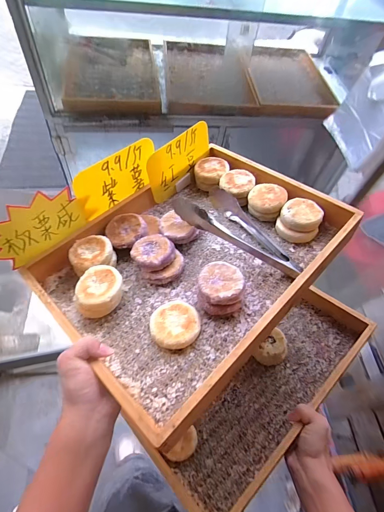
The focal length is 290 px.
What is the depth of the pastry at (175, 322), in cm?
36.6
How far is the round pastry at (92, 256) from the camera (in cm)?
41.8
